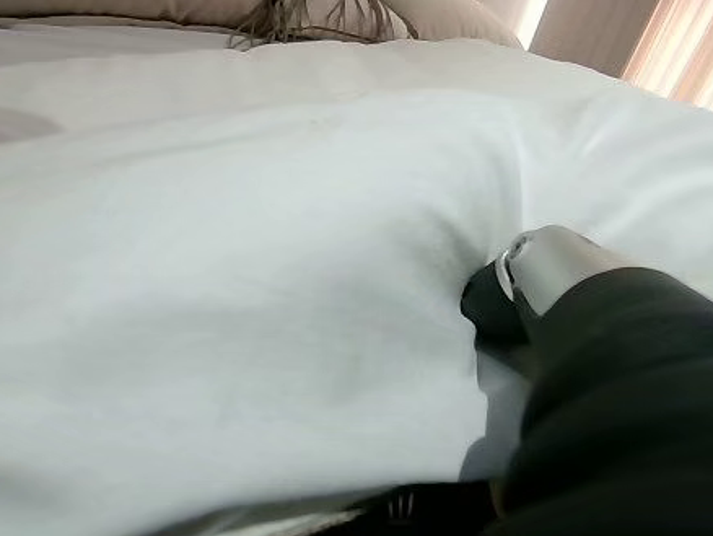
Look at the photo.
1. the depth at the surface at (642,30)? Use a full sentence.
From where the picture was taken, the surface at (642,30) is about 2.50 m away.
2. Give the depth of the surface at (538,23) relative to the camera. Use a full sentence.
The surface at (538,23) appears at a camera distance of 2.70 m.
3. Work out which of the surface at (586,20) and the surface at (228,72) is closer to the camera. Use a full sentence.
Comparing the surface at (586,20) with the surface at (228,72), the nearer to the camera is the surface at (228,72).
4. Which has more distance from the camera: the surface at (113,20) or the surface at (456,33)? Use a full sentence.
Of the surface at (456,33) and the surface at (113,20), the more remote from the camera is the surface at (456,33).
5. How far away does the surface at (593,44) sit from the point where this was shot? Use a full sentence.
The camera sees the surface at (593,44) at a depth of 2.65 m.
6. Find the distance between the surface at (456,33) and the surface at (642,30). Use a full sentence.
Between the surface at (456,33) and the surface at (642,30), the distance is 1.79 m.
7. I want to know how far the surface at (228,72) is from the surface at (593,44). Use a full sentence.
The surface at (228,72) and the surface at (593,44) are 2.87 m apart.
